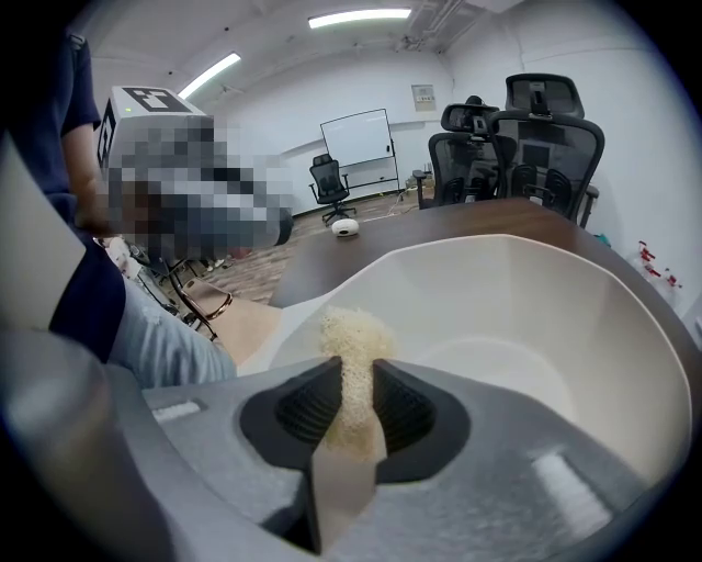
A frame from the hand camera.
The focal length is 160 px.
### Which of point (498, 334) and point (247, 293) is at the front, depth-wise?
point (498, 334)

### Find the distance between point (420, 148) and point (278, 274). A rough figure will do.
360 centimeters

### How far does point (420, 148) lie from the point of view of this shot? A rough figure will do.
279 centimeters

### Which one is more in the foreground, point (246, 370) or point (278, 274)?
point (246, 370)

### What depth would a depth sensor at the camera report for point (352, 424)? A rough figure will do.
10 centimeters

